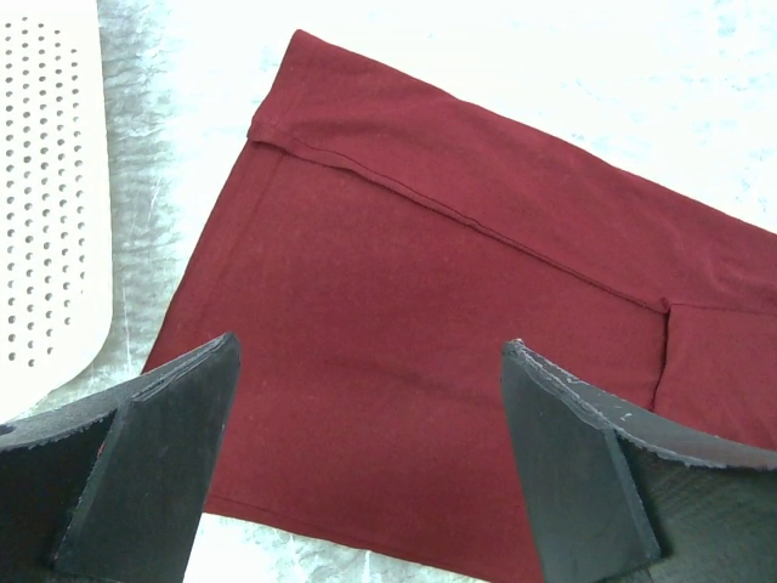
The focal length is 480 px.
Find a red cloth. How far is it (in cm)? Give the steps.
Location: (397, 230)
Edges: (397, 555), (571, 146)
Size in the image = sqrt((571 - 397)**2 + (555 - 146)**2) = 444 px
True size ~ 35.6 cm
Distance = focal length * true size / size in the image = 480 * 35.6 / 444 = 38.5 cm
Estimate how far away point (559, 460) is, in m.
0.099
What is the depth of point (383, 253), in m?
0.360
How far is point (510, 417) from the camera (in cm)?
13.8
